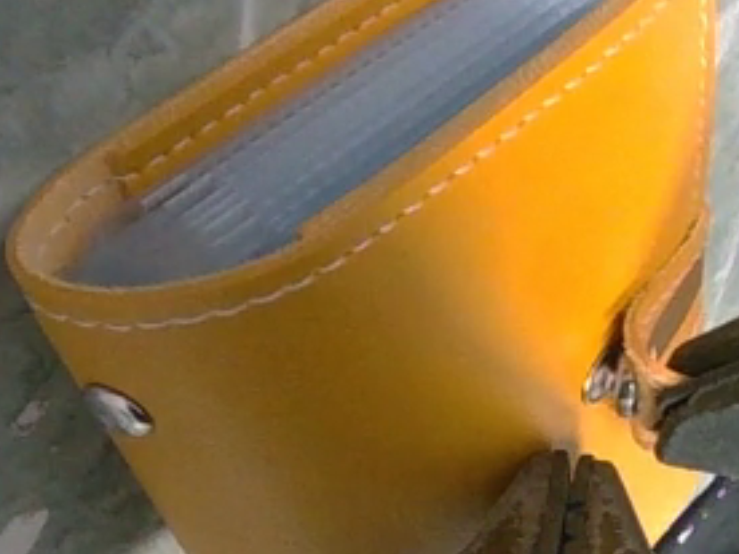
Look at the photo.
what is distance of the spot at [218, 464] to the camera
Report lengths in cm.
Close to 11.4 cm.
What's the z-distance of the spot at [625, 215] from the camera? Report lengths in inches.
Close to 5.0 in.
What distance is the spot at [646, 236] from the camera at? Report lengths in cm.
I'd say 13.4 cm.
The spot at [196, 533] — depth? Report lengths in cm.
12.5 cm or so.
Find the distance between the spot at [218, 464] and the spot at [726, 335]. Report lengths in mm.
Estimated: 60 mm.
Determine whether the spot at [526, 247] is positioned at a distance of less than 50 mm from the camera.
No.
